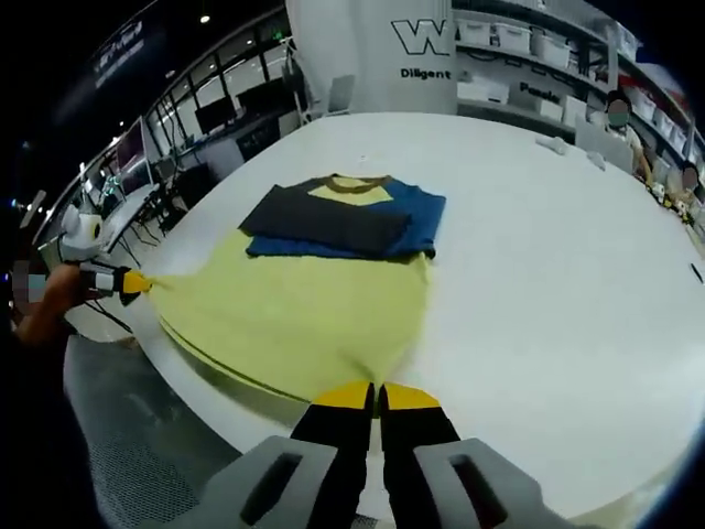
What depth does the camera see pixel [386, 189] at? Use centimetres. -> 39.0 cm
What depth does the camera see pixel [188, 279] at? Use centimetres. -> 30.8 cm
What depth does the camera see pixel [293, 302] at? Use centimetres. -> 26.6 cm
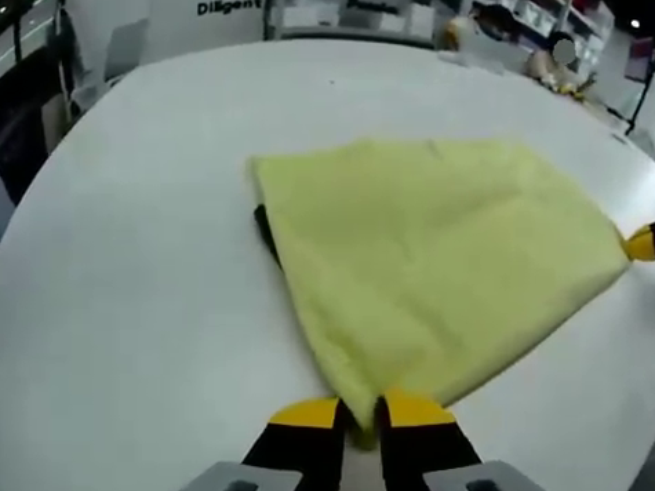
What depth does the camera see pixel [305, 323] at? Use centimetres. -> 14.1 cm
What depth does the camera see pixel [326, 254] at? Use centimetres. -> 17.3 cm
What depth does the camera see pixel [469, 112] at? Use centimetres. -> 39.9 cm
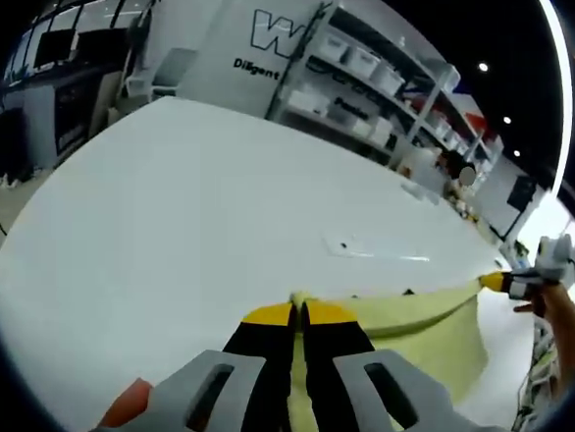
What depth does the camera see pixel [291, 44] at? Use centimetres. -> 171.1 cm
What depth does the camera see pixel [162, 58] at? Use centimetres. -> 125.3 cm
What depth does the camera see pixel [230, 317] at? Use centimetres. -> 16.3 cm
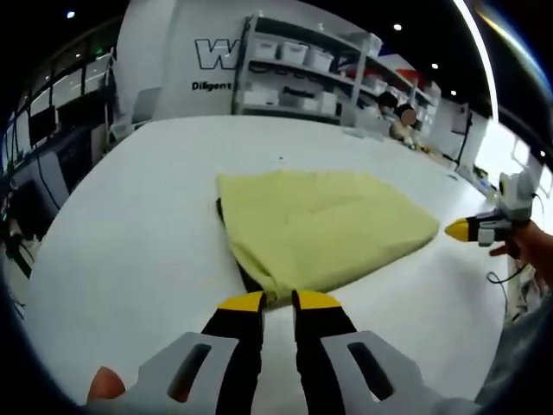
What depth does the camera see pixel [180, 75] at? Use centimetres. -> 161.9 cm
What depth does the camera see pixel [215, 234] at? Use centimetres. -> 19.3 cm
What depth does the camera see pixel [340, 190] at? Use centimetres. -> 30.7 cm
